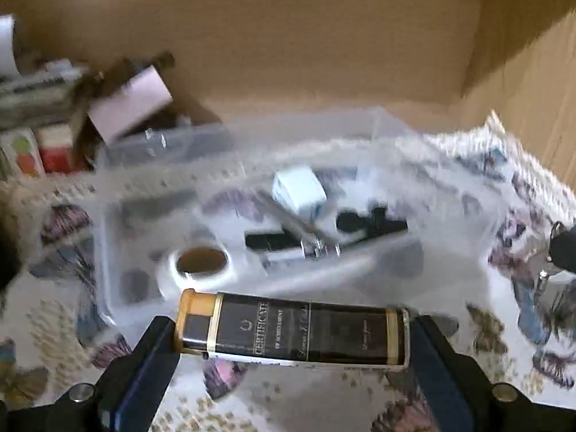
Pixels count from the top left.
Question: Can the hand, opened 3.2 in, get around the small white box?
Answer: yes

Question: Distance between the small white box @ (299, 191) and the dark lighter @ (294, 329) please
Measure in inches.
Answer: 7

